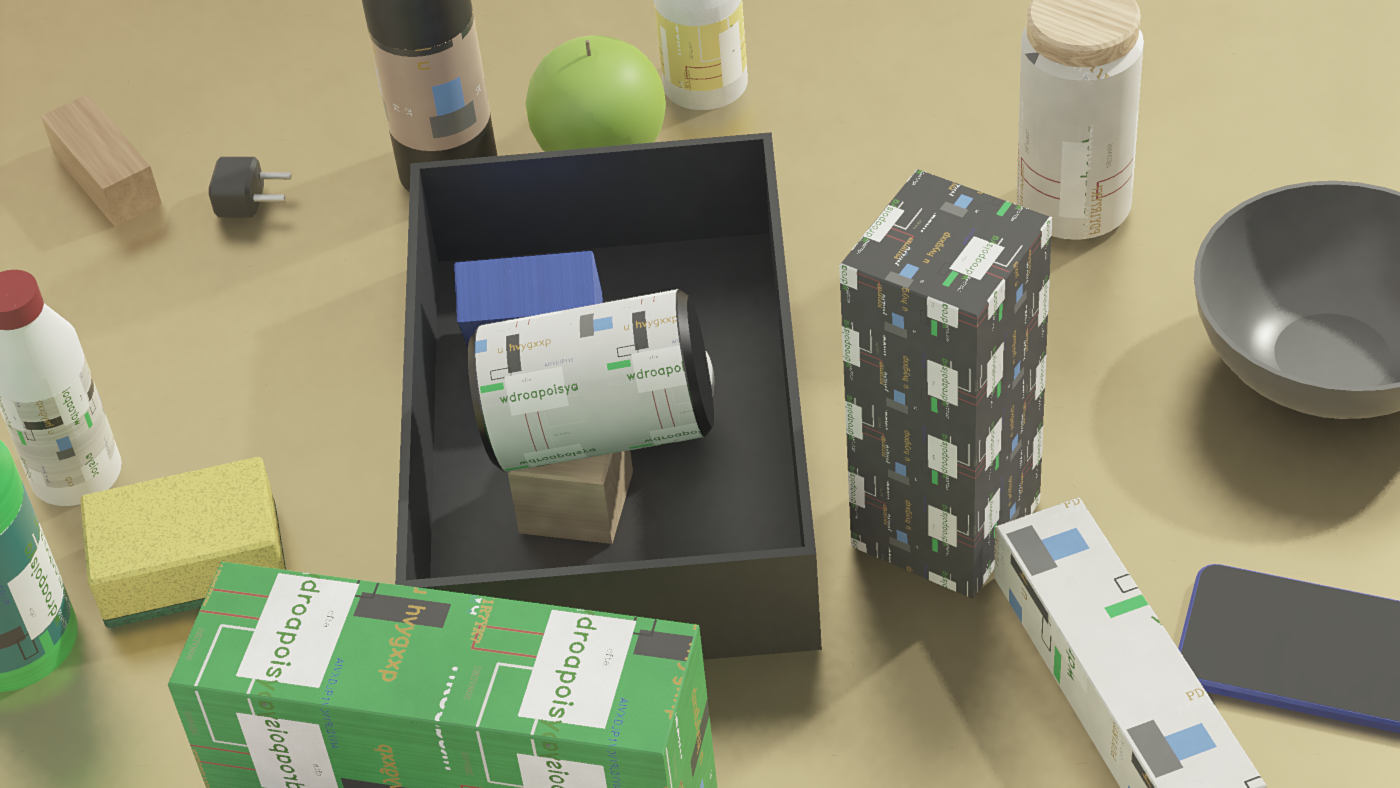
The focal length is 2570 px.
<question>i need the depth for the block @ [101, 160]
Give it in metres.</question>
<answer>I'd say 1.51 metres.</answer>
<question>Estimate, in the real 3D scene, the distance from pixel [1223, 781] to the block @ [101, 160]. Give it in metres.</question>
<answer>It's about 0.75 metres.</answer>
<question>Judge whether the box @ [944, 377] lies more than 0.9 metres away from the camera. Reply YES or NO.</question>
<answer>YES.</answer>
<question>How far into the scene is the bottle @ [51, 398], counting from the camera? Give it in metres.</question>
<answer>Estimated at 1.31 metres.</answer>
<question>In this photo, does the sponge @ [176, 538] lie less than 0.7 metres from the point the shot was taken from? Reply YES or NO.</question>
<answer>NO.</answer>
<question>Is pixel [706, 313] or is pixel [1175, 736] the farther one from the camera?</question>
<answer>Probably pixel [706, 313].</answer>
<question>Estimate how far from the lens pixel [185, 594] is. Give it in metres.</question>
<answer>I'd estimate 1.30 metres.</answer>
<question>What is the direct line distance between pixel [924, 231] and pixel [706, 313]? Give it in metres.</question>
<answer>Looks like 0.27 metres.</answer>
